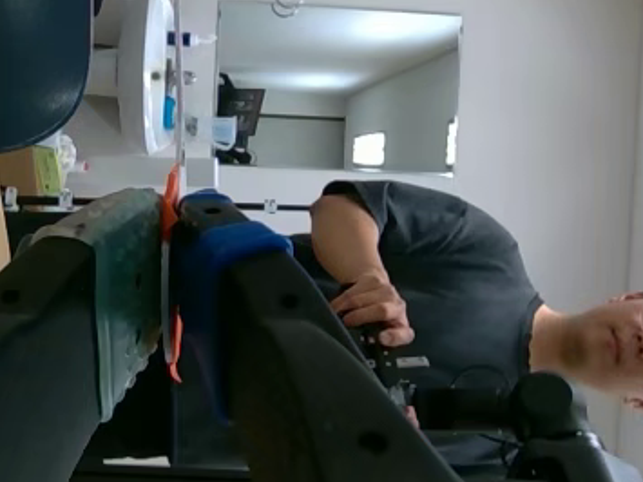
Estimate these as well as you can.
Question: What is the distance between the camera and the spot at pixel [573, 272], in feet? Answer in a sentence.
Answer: The spot at pixel [573, 272] lies at roughly 9.2 feet from the camera.

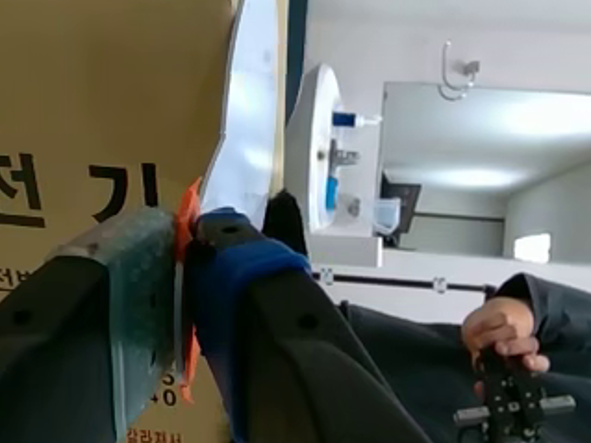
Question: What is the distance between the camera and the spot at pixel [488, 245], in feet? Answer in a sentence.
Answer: The spot at pixel [488, 245] lies at roughly 9.7 feet from the camera.

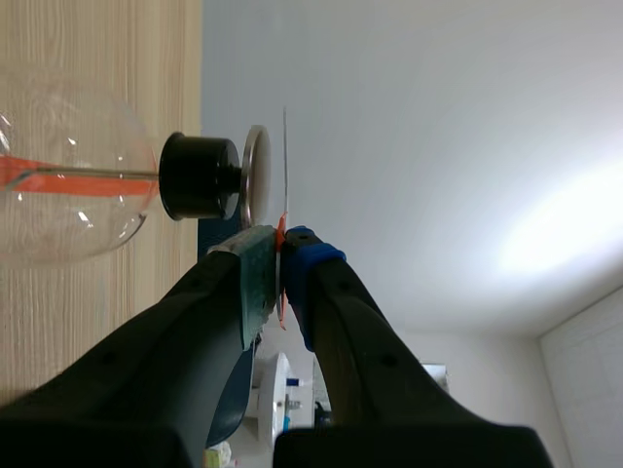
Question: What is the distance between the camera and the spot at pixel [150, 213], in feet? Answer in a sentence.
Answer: The spot at pixel [150, 213] lies at roughly 1.3 feet from the camera.

